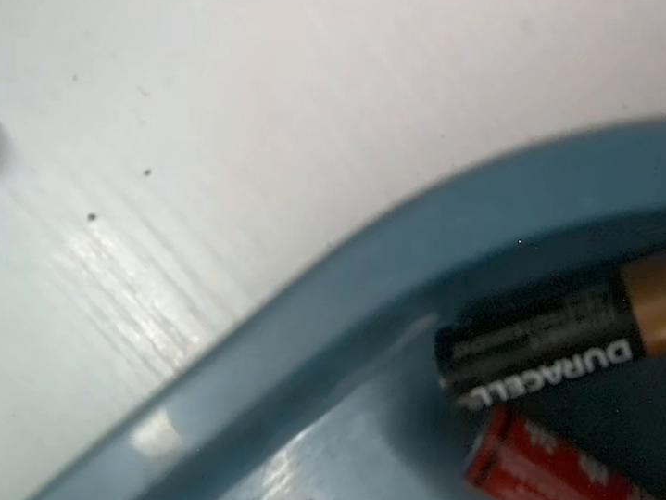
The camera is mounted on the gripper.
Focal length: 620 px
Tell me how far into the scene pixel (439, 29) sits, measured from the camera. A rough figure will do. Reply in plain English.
The camera is 10 cm from pixel (439, 29).
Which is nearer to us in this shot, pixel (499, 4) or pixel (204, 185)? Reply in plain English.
It's pixel (499, 4).
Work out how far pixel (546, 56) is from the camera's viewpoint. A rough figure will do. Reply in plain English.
9 cm or so.
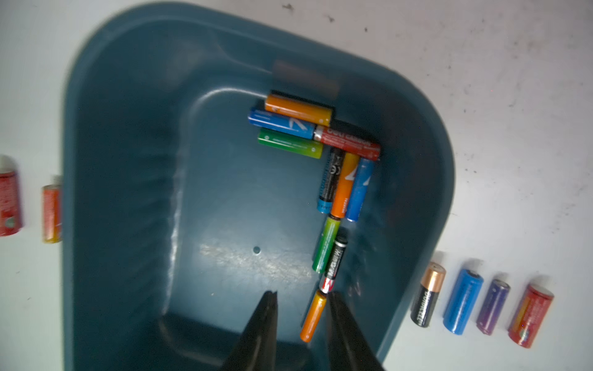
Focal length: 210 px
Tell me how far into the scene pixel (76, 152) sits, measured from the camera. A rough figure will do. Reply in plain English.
The camera is 9 cm from pixel (76, 152).
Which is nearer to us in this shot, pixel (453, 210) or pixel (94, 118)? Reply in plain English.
It's pixel (94, 118).
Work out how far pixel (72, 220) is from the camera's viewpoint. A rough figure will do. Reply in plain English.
9 cm or so.
